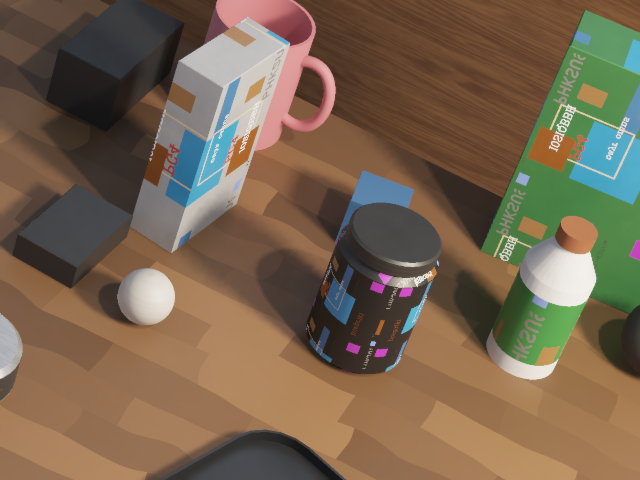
Prompt: How far is the bottle at [545, 301] from me, looking through this camera, in feet? Round it. Say it as you would aloud.
Response: five feet

Prompt: How far off is the spot at [514, 146] from the box at [72, 236], in feet? Round it. Say it as you would aloud.
Response: two feet

Prompt: how much further is the spot at [514, 146] than the box at [72, 236] from the cam
(in feet) Round it. Say it as you would aloud.
Response: two feet

